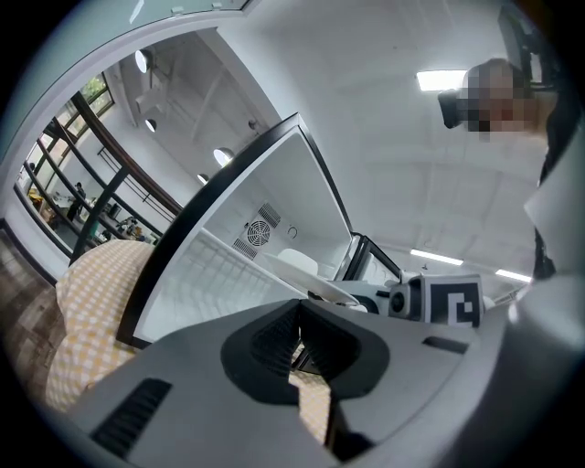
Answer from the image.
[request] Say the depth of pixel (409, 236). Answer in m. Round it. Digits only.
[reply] 3.14
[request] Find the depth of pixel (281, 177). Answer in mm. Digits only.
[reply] 349
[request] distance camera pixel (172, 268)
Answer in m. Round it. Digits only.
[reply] 0.13
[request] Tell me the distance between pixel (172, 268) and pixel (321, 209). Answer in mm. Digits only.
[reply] 358
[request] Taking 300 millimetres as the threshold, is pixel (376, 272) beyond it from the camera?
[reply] Yes.
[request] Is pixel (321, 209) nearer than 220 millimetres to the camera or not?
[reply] No.
